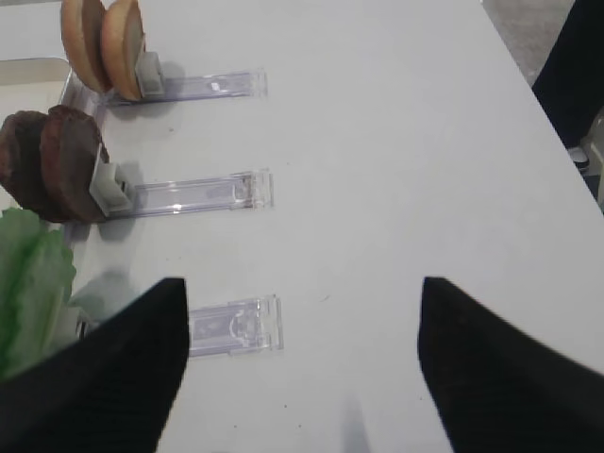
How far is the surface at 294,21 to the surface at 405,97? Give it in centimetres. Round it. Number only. 19
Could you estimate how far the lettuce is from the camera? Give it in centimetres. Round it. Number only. 26
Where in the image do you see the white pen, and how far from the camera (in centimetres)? Not in view.
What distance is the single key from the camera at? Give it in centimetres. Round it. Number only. Not found.
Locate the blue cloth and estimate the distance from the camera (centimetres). No blue cloth visible.
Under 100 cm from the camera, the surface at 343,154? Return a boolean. True
